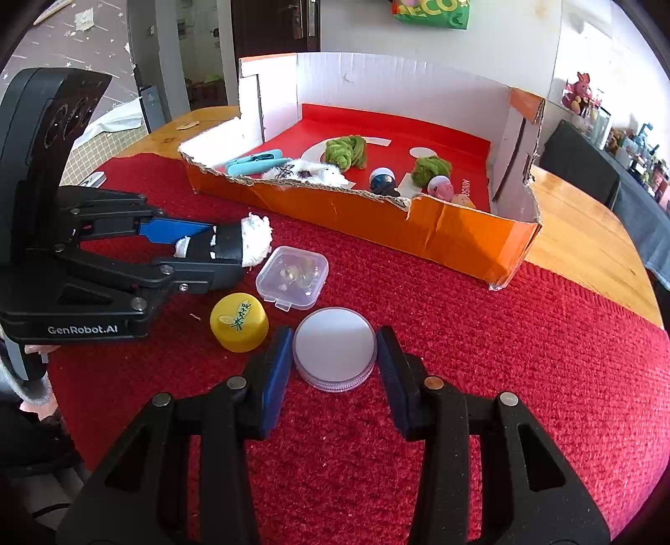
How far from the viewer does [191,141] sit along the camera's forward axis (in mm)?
192

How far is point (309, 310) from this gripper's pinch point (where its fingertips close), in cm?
2.0

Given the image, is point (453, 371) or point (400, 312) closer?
point (453, 371)

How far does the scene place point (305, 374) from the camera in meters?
0.104

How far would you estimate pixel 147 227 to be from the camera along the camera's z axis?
0.131m

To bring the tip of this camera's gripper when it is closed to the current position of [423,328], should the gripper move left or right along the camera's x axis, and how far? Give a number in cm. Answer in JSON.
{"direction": "right", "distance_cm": 4.7}

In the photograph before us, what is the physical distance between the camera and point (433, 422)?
6.2 centimetres

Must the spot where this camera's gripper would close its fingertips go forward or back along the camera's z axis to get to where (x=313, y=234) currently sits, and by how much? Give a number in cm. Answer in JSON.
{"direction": "forward", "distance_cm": 4.5}

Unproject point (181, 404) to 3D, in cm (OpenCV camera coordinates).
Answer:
(-5.0, 4.5, 6.5)

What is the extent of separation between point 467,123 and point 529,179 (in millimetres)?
144

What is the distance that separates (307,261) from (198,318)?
0.071 meters

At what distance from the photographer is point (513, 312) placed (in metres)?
0.131

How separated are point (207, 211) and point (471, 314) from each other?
208 millimetres

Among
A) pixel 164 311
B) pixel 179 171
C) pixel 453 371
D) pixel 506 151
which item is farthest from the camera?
pixel 179 171

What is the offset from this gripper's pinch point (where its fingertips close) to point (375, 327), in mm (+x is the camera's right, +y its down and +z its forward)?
(21, -6, 1)

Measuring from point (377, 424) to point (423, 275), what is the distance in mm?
91

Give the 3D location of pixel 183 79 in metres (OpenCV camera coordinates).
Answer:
(-1.543, -1.931, 1.799)

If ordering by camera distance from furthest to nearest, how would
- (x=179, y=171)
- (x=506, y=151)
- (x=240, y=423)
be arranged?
(x=179, y=171)
(x=506, y=151)
(x=240, y=423)

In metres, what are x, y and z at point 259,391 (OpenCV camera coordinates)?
(-0.023, 0.040, 0.074)

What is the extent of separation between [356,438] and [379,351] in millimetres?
41

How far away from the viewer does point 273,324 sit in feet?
0.428

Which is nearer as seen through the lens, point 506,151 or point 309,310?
point 309,310

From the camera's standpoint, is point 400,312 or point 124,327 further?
point 400,312

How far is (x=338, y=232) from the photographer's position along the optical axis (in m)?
0.176

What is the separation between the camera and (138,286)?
0.090 meters

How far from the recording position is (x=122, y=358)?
11.0cm

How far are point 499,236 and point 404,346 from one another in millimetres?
75
